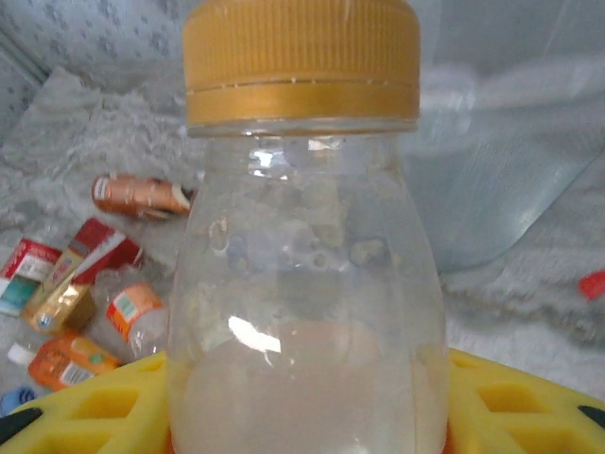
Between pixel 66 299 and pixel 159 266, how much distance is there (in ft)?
0.354

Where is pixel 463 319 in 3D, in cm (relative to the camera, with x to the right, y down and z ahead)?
(16.3, 9.3, 37.4)

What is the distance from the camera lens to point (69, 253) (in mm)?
435

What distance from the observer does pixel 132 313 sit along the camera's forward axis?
0.388 meters

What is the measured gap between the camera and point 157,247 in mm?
493

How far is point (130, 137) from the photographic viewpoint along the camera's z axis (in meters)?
0.604

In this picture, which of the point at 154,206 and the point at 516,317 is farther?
the point at 154,206

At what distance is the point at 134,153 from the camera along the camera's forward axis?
58.5 centimetres

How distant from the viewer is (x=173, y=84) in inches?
25.32

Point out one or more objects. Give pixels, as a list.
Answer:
- clear plastic bottle (302, 285)

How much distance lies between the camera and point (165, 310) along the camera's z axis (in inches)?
16.12

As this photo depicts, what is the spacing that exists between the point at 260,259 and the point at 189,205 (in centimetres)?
44.4

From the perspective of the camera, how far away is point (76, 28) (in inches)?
25.96

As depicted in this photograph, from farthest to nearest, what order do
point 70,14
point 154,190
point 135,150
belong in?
1. point 70,14
2. point 135,150
3. point 154,190

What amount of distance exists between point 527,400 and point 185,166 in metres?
0.543

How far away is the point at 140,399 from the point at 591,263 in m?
0.443

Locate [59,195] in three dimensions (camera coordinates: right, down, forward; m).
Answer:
(-0.387, -0.051, 0.579)

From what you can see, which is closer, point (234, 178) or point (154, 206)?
point (234, 178)
